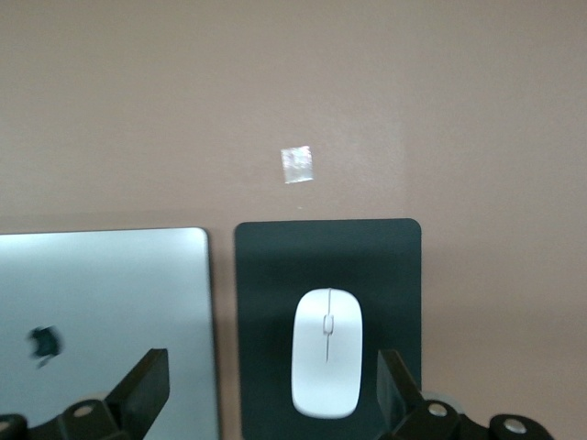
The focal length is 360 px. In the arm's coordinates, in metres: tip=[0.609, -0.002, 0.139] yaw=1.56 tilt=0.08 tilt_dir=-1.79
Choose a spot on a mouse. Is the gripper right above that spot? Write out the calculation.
Mouse: at (326, 346)
Spot straight below the gripper: (298, 282)
Gap right in the picture ≈ 0.024 m
Gap up in the picture ≈ -0.052 m
Picture right, in the arm's axes = (cos(yaw), sin(yaw)) = (cos(1.56), sin(1.56)) = (0.011, 1.000)
Picture up, in the arm's axes = (-sin(yaw), cos(yaw)) = (-1.000, 0.011)
Move = gap right · picture right + gap up · picture up = 0.024 · (0.011, 1.000) + (-0.052) · (-1.000, 0.011) = (0.052, 0.023) m
New position = tip + move = (0.609, -0.002) + (0.052, 0.023) = (0.661, 0.021) m
Distance to move = √(0.052² + 0.023²) = 0.057 m
Lined up (within 0.02 m)? 0.057 ≥ 0.02, so no
